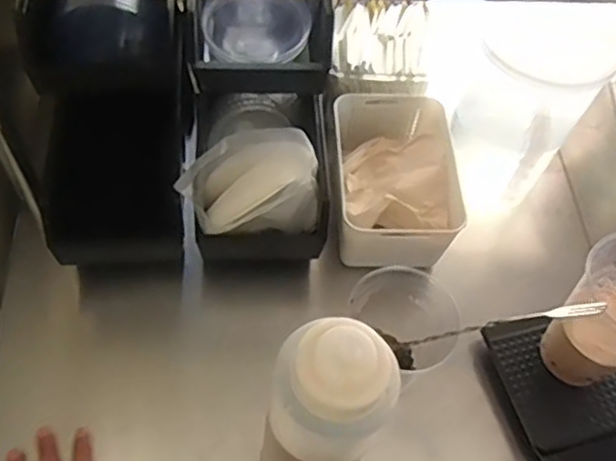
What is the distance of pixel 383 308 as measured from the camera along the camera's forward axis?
2.173 feet

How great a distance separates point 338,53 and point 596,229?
13.33 inches

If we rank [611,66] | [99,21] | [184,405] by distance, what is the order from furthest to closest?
[184,405] > [611,66] > [99,21]

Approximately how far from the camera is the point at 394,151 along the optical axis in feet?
2.374

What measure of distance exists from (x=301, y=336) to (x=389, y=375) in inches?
2.27

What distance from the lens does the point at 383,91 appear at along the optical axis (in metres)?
0.726

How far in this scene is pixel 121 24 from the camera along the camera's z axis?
587 millimetres

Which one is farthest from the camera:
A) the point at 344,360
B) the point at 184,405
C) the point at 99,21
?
the point at 184,405

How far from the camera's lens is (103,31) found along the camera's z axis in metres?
0.583

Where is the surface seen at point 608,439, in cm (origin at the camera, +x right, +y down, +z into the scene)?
(27.1, 18.9, 61.1)

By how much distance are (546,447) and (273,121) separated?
41.0cm

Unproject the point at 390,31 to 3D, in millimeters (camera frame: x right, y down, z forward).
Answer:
(89, -216, 733)

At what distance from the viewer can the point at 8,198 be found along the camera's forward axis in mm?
690

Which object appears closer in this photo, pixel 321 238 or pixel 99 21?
pixel 99 21

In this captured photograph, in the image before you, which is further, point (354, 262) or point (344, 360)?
point (354, 262)

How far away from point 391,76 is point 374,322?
0.862 ft

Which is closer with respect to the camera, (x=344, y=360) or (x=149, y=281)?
(x=344, y=360)

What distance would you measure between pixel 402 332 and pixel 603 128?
0.321 metres

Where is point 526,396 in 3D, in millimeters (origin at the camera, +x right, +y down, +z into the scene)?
(201, 153, 622)

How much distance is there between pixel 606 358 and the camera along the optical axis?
0.560 m

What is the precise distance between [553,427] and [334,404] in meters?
0.321

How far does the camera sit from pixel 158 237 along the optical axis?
649 mm

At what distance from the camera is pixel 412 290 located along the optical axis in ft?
1.963
